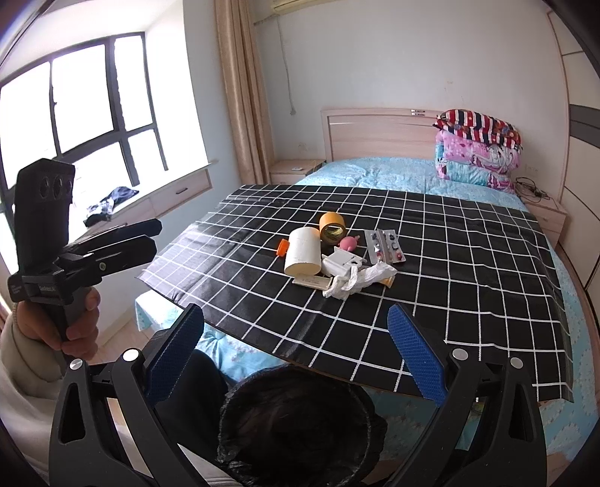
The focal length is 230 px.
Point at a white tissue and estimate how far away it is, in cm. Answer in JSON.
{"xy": [344, 286], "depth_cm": 30.0}
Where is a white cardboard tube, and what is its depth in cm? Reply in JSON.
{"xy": [303, 257], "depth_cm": 34.5}
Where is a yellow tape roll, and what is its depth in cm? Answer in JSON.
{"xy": [328, 224], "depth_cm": 38.8}
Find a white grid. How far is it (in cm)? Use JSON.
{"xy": [153, 271], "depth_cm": 43.2}
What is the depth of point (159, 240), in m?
1.435
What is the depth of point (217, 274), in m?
0.394
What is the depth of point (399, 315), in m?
0.099
